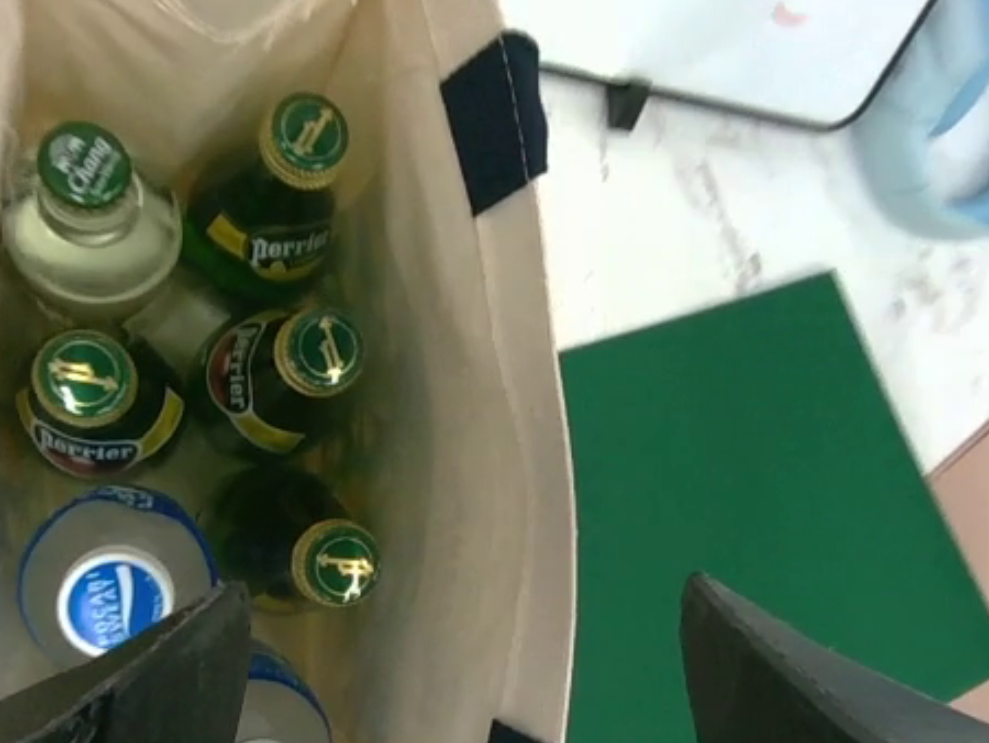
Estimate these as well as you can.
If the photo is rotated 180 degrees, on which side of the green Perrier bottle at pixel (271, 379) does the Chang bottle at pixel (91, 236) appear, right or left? right
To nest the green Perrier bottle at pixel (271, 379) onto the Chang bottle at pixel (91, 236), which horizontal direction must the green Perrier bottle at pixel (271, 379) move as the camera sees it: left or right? left
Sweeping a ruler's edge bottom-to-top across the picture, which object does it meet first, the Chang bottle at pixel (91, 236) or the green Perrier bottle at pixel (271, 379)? the green Perrier bottle
